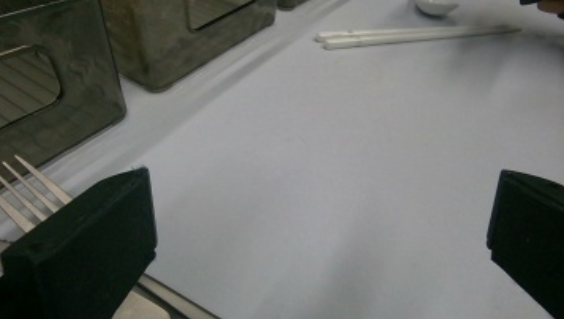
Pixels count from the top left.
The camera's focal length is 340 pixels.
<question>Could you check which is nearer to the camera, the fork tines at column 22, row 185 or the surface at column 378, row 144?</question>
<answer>the fork tines at column 22, row 185</answer>
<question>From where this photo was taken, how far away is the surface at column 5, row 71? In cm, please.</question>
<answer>23.4 centimetres</answer>
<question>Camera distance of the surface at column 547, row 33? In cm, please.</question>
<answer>37.3 centimetres</answer>
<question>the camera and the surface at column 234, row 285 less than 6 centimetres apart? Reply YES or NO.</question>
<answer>NO</answer>
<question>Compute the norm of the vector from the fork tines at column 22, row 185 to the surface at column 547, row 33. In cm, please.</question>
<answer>49.8 centimetres</answer>
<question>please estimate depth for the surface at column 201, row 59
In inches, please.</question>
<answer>10.0 inches</answer>
